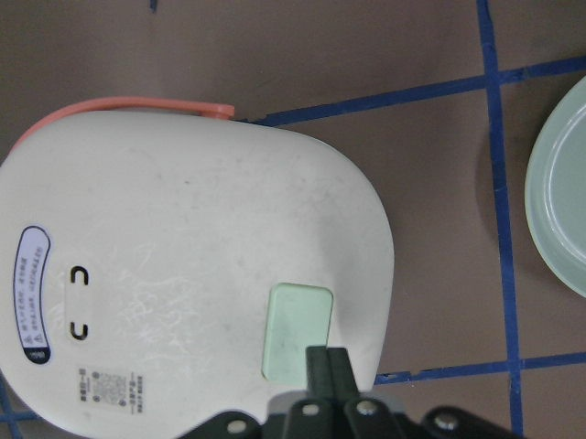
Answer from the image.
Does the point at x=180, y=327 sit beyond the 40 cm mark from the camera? No.
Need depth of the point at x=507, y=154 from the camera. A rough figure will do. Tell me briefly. It's about 33 cm away.
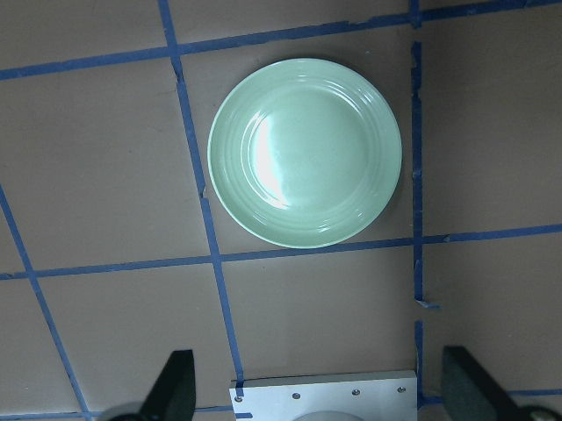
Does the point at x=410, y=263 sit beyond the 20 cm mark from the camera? Yes.
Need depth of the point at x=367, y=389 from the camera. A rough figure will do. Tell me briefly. It's about 54 cm away.
